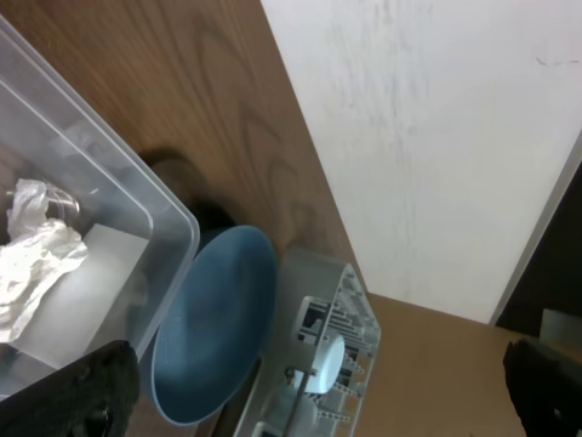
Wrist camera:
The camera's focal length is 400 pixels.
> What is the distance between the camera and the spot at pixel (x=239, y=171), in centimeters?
Approx. 46.8 centimeters.
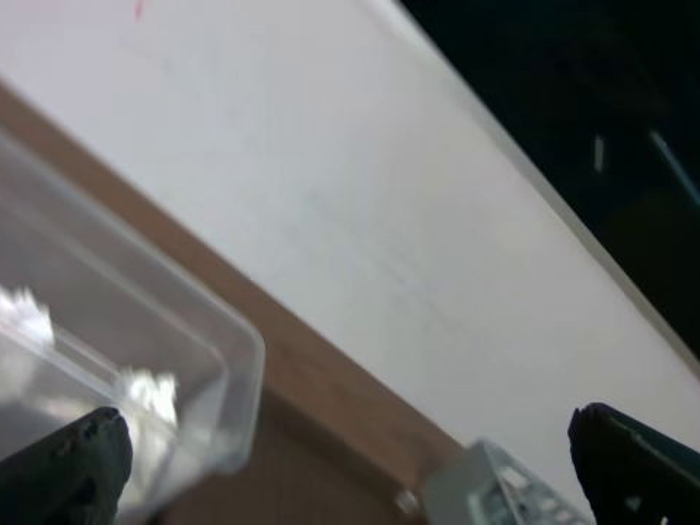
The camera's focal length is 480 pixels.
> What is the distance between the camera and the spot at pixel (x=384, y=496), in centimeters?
Approx. 51.0 centimeters.
